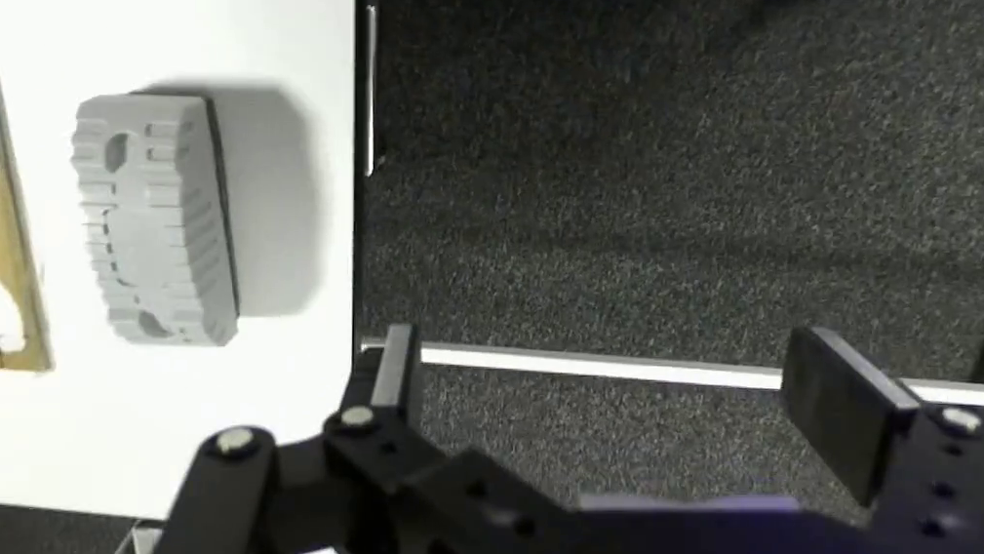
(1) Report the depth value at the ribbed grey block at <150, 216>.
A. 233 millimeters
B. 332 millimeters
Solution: B
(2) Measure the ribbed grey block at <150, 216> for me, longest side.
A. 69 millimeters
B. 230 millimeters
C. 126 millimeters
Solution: C
